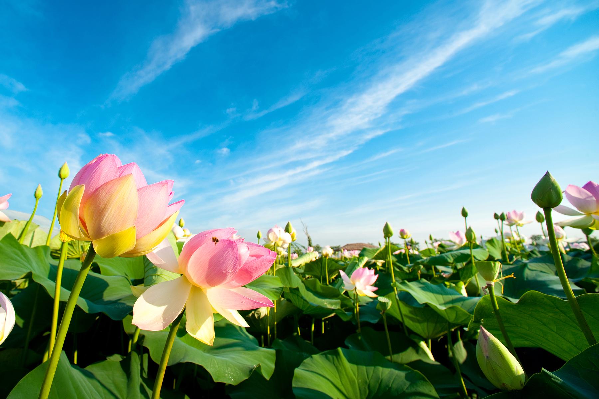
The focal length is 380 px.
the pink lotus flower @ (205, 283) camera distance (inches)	19
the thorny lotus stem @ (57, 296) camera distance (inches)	25
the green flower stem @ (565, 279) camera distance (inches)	23
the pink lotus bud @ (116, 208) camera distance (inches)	16
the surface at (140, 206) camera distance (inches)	17
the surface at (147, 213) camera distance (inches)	17
